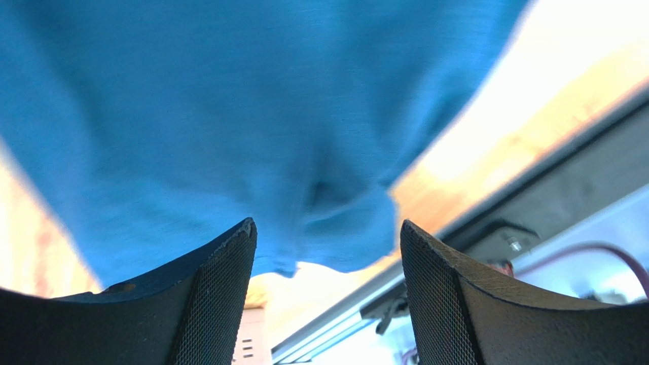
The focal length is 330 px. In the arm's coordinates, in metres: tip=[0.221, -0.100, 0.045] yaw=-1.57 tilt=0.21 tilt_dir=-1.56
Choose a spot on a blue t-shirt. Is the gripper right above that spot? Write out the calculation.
Blue t-shirt: at (201, 113)
Where the gripper would land: (313, 170)
Error right in the image ≈ -0.045 m
Error up in the image ≈ 0.042 m
Image right, in the arm's axes = (cos(yaw), sin(yaw)) = (cos(-1.57), sin(-1.57)) = (0.001, -1.000)
Image up, in the arm's axes = (-sin(yaw), cos(yaw)) = (1.000, 0.001)
Move = error right × image right + error up × image up = -0.045 × (0.001, -1.000) + 0.042 × (1.000, 0.001) = (0.042, 0.045) m
New position = tip + move = (0.221, -0.100) + (0.042, 0.045) = (0.263, -0.055) m
Distance to move = √(0.042² + 0.045²) = 0.062 m
Lined up (within 0.02 m)? 0.062 ≥ 0.02, so no
